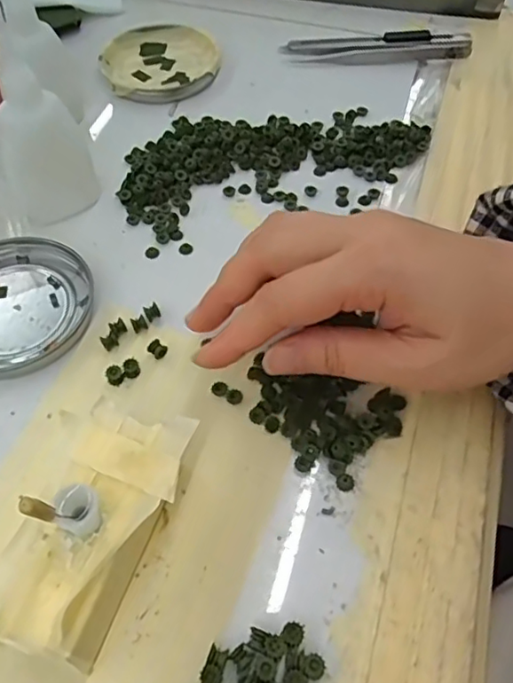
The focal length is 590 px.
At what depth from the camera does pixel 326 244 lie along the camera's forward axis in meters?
0.225

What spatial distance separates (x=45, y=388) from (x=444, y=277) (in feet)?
0.576

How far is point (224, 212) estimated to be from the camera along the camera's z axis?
1.070 feet

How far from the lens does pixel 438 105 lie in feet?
1.237

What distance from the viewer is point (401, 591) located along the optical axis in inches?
8.70

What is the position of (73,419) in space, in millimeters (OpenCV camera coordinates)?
(-68, 29, 220)

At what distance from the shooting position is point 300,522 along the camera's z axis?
23.4 cm

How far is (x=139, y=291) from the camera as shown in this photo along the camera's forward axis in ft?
0.963

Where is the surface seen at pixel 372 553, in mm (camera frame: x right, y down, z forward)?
(44, 81, 228)

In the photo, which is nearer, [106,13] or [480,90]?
[480,90]

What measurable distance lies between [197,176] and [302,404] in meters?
0.156

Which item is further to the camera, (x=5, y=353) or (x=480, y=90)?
(x=480, y=90)

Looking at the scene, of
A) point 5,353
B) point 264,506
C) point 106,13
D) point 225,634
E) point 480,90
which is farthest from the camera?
point 106,13

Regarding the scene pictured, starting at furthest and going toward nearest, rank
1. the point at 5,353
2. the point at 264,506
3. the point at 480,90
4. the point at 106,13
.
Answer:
1. the point at 106,13
2. the point at 480,90
3. the point at 5,353
4. the point at 264,506

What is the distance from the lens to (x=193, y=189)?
333 mm

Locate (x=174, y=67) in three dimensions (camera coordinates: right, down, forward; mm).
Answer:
(-57, -189, 402)

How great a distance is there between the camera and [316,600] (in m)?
0.219

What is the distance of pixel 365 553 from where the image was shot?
229mm

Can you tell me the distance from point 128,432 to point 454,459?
13.4cm

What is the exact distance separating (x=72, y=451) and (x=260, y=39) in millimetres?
336

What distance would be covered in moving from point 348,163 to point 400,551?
0.220 metres

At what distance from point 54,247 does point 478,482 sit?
228mm

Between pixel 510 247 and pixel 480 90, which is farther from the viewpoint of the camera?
pixel 480 90
